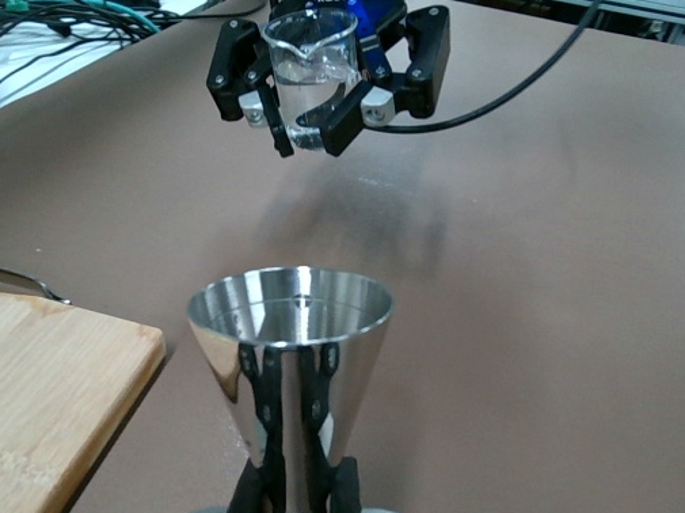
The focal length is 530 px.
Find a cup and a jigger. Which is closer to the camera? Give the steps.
Cup: at (312, 42), depth ≈ 27.2 cm
Jigger: at (297, 411), depth ≈ 11.4 cm
Depths: 11.4 < 27.2
Closer: jigger
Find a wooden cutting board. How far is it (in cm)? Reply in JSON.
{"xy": [18, 386], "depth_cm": 24.9}
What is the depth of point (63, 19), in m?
0.68
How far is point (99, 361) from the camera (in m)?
0.27
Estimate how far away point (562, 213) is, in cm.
46.7
